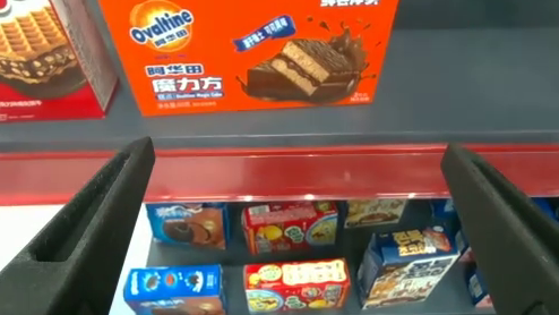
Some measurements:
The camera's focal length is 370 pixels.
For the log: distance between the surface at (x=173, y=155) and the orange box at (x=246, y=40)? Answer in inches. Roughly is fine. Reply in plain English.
The 3D distance between the surface at (x=173, y=155) and the orange box at (x=246, y=40) comes to 3 inches.
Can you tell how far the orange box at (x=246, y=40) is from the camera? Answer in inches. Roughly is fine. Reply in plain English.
The orange box at (x=246, y=40) lies at roughly 9 inches from the camera.
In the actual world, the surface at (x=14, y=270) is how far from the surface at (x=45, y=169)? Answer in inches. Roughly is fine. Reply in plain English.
The straight-line distance between the surface at (x=14, y=270) and the surface at (x=45, y=169) is 7 inches.
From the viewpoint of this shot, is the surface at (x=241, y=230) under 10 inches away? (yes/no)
no
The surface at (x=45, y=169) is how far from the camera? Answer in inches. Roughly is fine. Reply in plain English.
The surface at (x=45, y=169) has a depth from the camera of 9 inches.
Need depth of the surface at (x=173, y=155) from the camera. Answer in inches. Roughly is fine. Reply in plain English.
Seen from the camera, the surface at (x=173, y=155) lies at a depth of 9 inches.
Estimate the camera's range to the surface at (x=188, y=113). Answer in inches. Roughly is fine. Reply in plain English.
From the lens, the surface at (x=188, y=113) is about 10 inches away.
